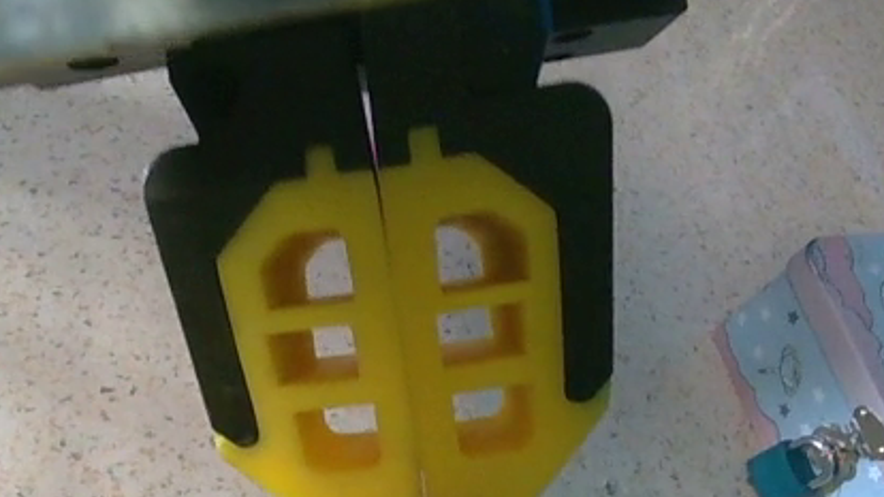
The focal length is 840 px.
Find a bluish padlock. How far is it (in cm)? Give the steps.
Position in the image: (791, 472)
Endpoints: (809, 436), (832, 487)
Size in pixels = √((832 - 809)² + (487 - 436)²) = 56 px
Physical size ≈ 2.2 cm
Depth = focal length × physical size / size in pixels = 840 × 2.2 / 56 = 33.0 cm
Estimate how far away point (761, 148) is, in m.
0.51
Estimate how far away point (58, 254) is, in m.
0.36
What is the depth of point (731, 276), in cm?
44.6
